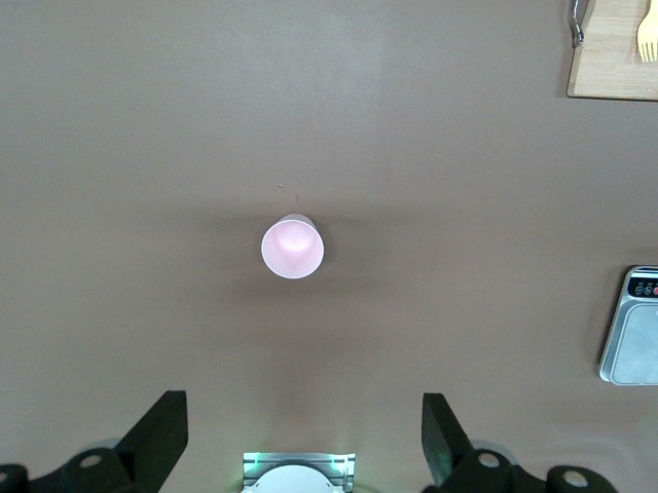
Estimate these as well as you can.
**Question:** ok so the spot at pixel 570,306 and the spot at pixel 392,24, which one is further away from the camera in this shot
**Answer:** Between the spot at pixel 570,306 and the spot at pixel 392,24, the one lying at greater depth is the spot at pixel 570,306.

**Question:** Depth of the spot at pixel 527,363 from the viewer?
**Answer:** Relative to the camera, the spot at pixel 527,363 sits at a depth of 65.8 cm.

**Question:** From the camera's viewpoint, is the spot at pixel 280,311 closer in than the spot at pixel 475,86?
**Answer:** Nope

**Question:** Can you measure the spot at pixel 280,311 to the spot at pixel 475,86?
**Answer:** Measured in 3D, the distance from the spot at pixel 280,311 to the spot at pixel 475,86 is 41.8 cm.

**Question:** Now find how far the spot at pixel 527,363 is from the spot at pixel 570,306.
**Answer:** The distance from the spot at pixel 570,306 to the spot at pixel 527,363 is 11.5 cm.

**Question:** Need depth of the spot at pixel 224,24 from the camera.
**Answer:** Along the camera's viewing axis, the spot at pixel 224,24 is 48.3 cm out.

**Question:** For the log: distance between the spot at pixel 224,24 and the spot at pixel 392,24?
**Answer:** The estimated distance from the spot at pixel 392,24 to the spot at pixel 224,24 is 20.6 cm.

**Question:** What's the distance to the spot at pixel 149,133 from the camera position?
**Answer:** In this image, the depth of the spot at pixel 149,133 is roughly 51.9 cm.

